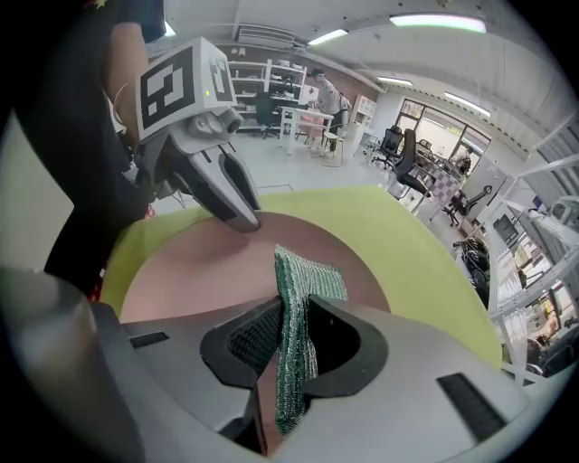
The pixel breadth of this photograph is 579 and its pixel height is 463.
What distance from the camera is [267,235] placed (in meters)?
0.172

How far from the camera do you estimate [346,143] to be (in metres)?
2.991

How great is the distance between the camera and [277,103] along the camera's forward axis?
283.1 cm

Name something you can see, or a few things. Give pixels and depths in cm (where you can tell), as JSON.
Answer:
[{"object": "green mesh scrubber", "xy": [306, 277]}, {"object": "pink plate", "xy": [204, 263], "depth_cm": 14.1}]

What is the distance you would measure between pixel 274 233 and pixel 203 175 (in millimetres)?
104

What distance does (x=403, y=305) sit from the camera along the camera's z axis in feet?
0.481

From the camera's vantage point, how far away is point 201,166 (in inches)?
3.73

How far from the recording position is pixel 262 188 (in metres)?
1.622

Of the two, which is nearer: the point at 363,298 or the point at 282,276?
the point at 282,276

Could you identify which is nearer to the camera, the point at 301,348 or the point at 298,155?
the point at 301,348

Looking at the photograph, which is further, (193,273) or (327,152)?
(327,152)

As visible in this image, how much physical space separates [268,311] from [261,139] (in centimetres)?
354.5

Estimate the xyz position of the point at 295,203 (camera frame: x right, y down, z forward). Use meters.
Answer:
(-0.003, -0.049, 0.250)

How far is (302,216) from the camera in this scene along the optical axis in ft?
0.762

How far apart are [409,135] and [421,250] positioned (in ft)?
5.668

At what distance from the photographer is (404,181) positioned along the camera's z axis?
1313 mm

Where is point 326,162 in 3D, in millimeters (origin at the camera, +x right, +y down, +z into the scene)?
(576, -1333, 2489)

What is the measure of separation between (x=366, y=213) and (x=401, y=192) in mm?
2506
